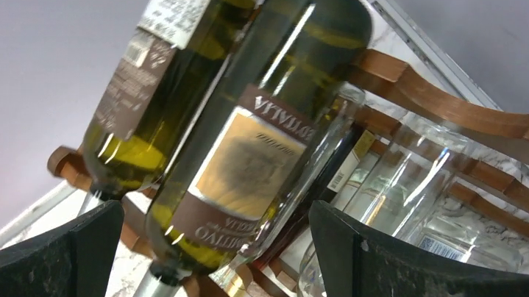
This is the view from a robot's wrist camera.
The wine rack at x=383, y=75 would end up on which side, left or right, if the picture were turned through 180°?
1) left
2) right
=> 1
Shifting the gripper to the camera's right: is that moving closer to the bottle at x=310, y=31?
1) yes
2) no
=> 1
